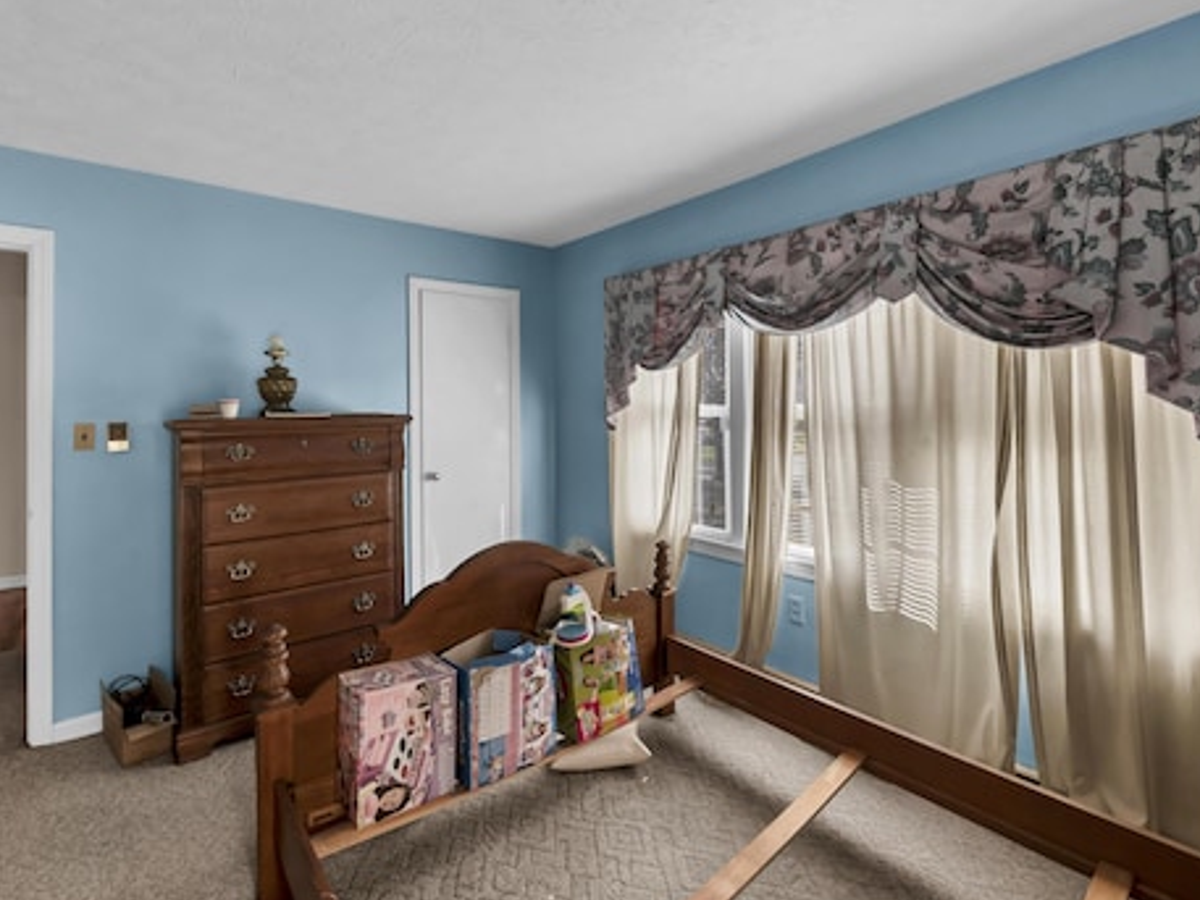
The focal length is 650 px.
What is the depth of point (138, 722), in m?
2.523
